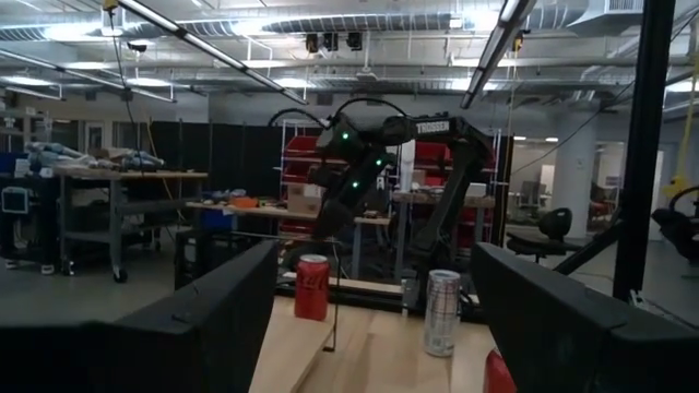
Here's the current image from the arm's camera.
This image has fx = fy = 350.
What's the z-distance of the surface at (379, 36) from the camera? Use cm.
464.5 cm.
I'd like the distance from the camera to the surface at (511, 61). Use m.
4.337 m.
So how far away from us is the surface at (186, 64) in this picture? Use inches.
195.7 in.
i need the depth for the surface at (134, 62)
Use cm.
489.1 cm.
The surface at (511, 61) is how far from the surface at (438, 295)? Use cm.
457.5 cm.
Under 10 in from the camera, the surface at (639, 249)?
No.
